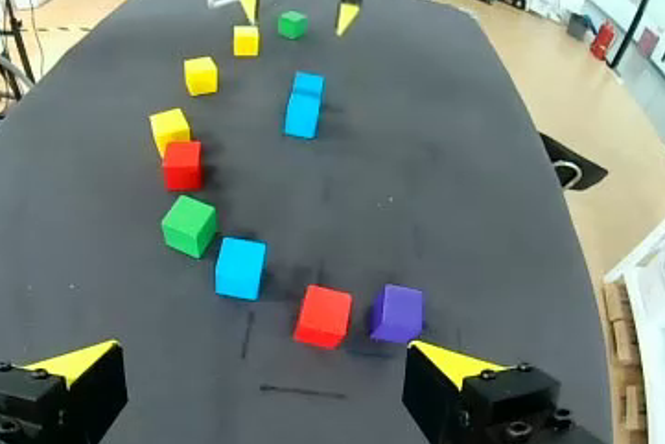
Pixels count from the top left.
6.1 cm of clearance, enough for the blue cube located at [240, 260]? yes
